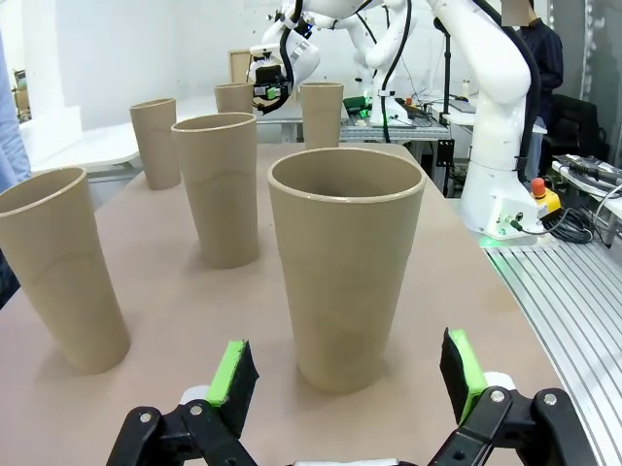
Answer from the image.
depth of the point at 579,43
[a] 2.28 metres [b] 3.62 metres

a

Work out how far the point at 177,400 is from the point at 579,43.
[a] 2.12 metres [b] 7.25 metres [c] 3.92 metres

c

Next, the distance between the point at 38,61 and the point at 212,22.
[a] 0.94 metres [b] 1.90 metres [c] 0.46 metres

b

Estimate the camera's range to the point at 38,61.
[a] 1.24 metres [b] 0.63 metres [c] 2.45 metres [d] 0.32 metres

a

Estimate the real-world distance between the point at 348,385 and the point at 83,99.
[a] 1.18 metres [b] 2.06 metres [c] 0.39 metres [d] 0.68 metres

b

